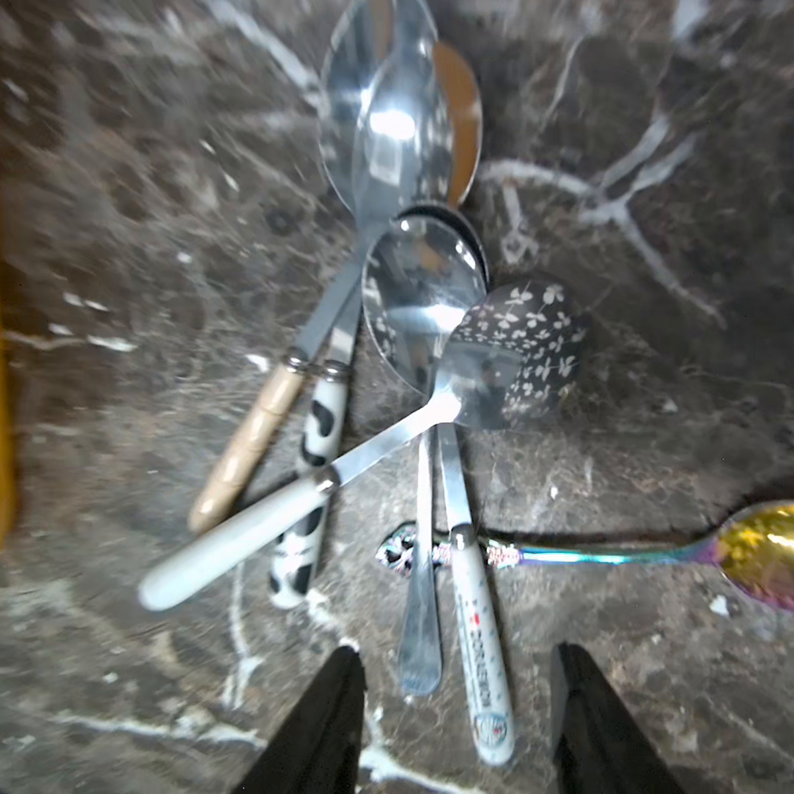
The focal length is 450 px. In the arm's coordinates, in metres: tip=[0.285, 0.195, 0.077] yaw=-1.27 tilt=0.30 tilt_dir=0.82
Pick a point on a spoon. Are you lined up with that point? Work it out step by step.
Spoon: at (513, 349)
Where the gripper would land: (483, 521)
Gap right in the picture ≈ 0.009 m
Gap up in the picture ≈ 0.058 m
Picture right, in the arm's axes = (cos(yaw), sin(yaw)) = (cos(-1.27), sin(-1.27)) = (0.296, -0.955)
Picture up, in the arm's axes = (-sin(yaw), cos(yaw)) = (0.955, 0.296)
Move = gap right · picture right + gap up · picture up = 0.009 · (0.296, -0.955) + 0.058 · (0.955, 0.296) = (0.058, 0.009) m
Target = tip + move = (0.285, 0.195) + (0.058, 0.009) = (0.343, 0.204) m
Length of the move = √(0.058² + 0.009²) = 0.059 m
Lined up (within 0.02 m)? 0.059 ≥ 0.02, so no
